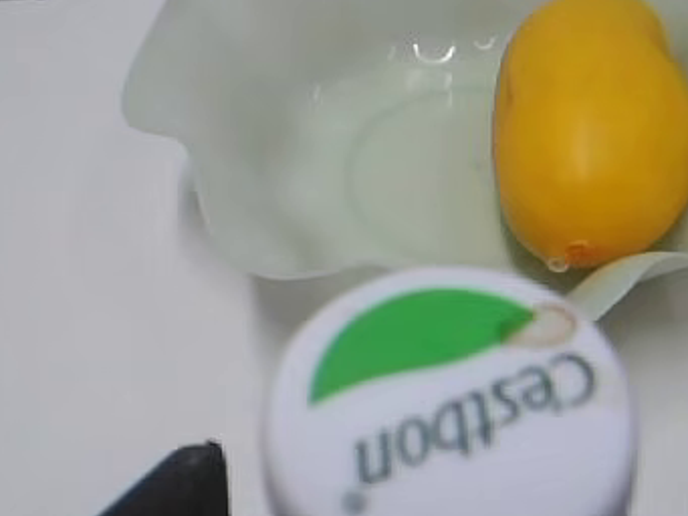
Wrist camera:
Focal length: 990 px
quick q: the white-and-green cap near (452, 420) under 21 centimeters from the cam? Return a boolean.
true
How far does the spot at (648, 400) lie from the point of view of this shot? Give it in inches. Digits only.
10.8
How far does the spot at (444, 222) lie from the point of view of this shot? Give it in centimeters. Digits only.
32.8
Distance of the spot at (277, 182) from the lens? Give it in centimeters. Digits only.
32.8
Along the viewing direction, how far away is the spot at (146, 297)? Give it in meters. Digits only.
0.316
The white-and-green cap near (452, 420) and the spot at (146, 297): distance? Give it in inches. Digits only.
9.5
